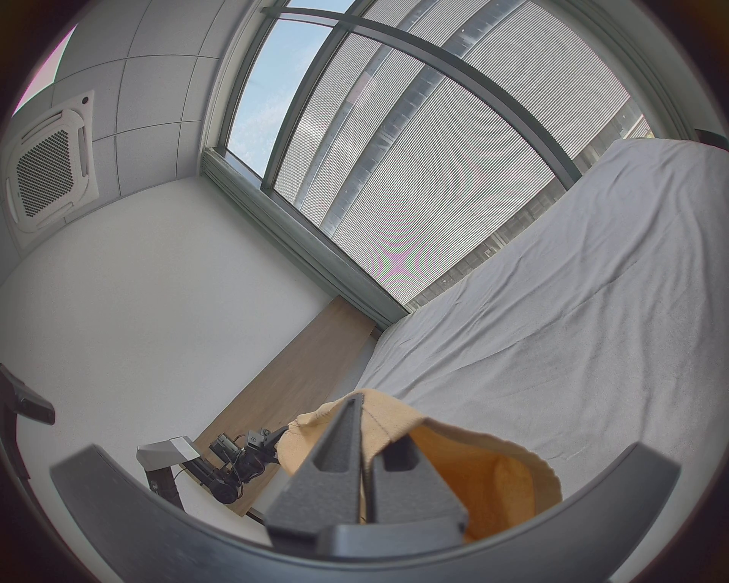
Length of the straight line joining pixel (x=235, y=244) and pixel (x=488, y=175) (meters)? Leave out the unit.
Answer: 1.83
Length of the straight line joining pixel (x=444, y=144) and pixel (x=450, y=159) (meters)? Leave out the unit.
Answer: 0.10
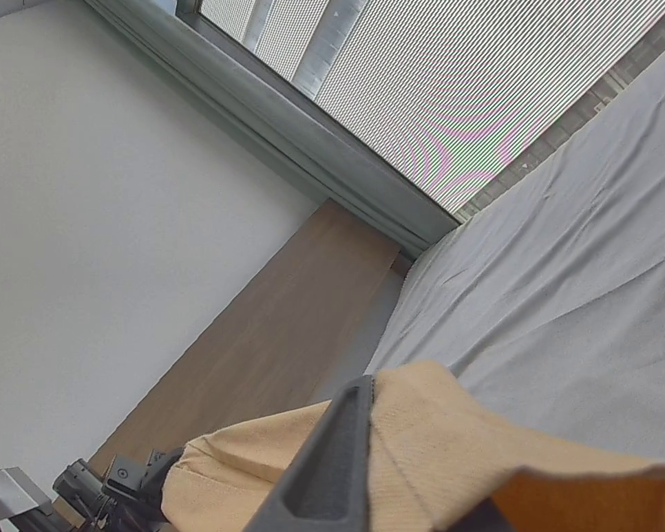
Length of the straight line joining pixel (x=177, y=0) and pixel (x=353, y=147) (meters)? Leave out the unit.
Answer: 1.20
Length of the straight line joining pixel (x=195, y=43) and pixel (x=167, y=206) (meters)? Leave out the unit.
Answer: 0.73
